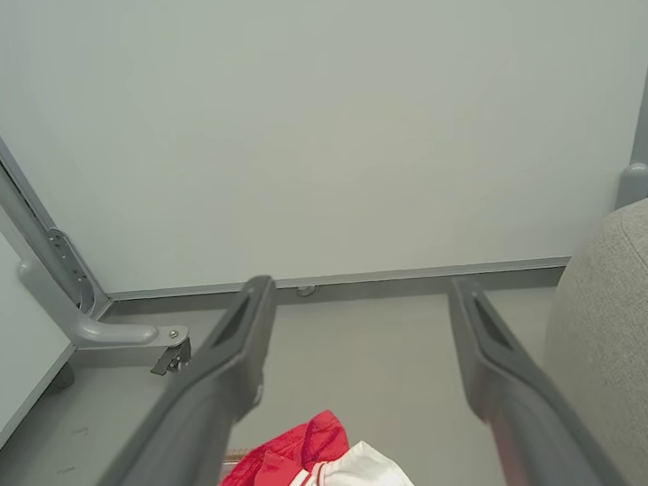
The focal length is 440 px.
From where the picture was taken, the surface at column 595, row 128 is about 58.2 cm away.
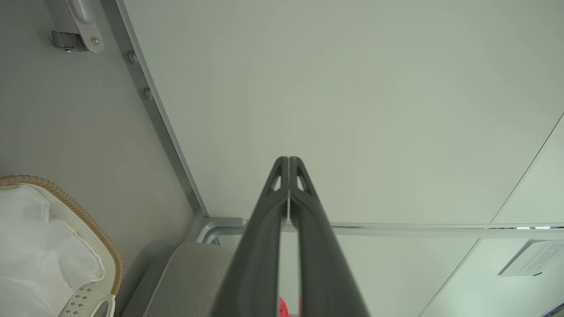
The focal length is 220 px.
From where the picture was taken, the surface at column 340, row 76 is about 54.2 cm away.
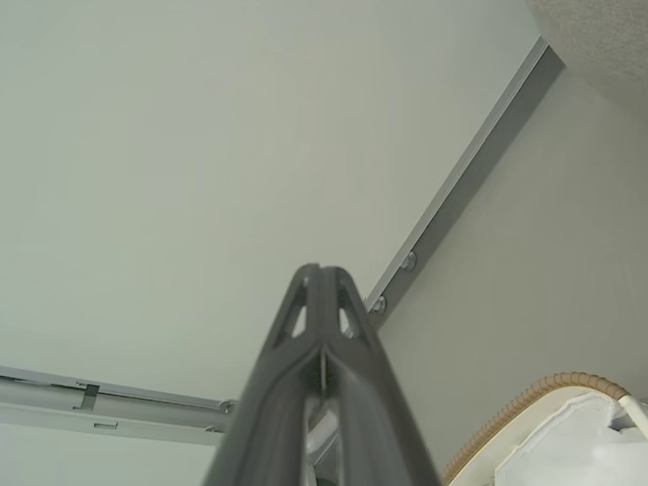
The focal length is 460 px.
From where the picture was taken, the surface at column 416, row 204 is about 74.0 cm away.
